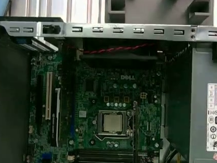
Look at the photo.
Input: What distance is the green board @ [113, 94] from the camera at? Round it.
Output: Maybe 37 cm.
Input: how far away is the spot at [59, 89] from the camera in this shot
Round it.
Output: Estimated at 31 cm.
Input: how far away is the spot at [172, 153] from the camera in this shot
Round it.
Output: Roughly 34 cm.
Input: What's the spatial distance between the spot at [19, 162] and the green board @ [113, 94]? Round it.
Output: 20 cm or so.
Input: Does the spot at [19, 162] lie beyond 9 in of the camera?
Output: Yes.
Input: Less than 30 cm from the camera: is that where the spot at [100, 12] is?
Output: No.
